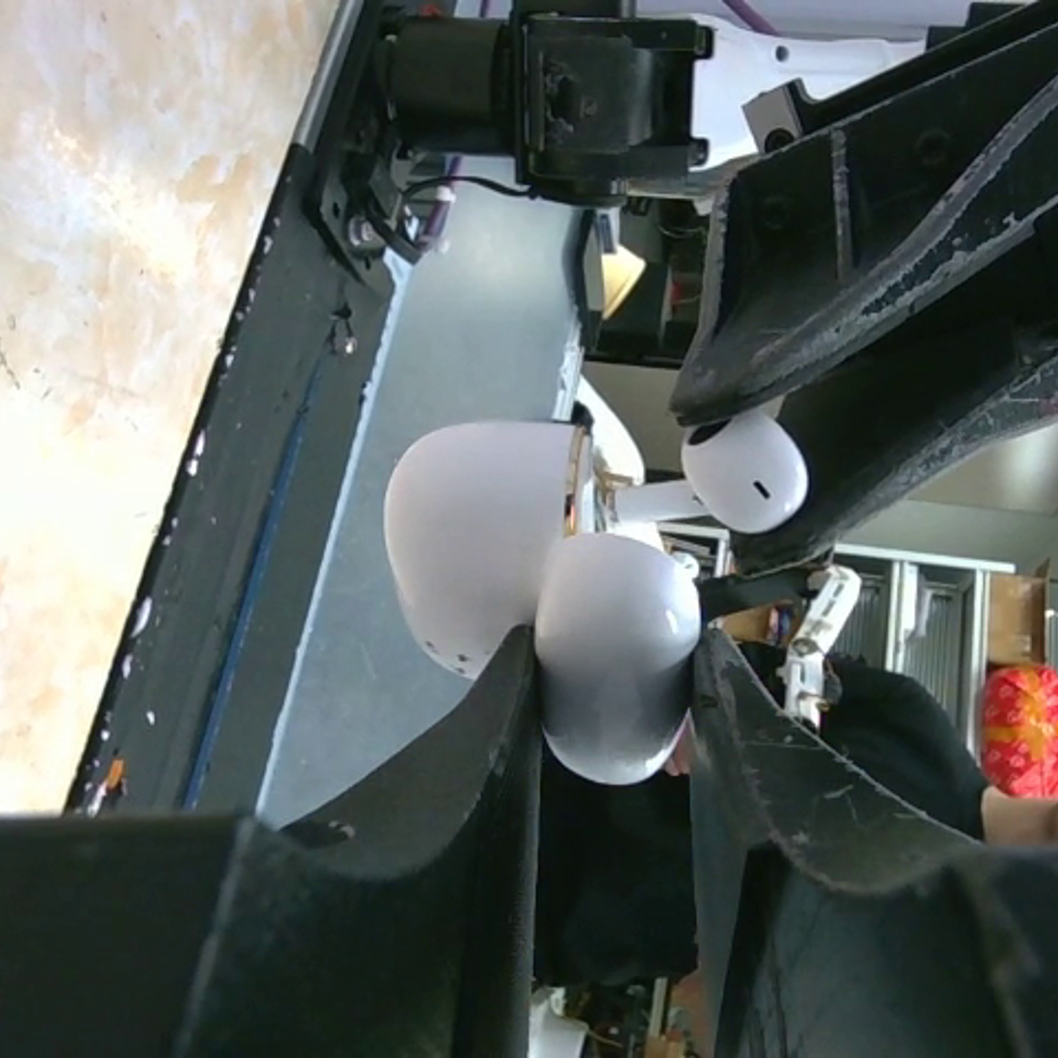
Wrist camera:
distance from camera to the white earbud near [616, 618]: 12 cm
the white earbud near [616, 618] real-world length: 3 cm
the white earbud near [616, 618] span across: 2 cm
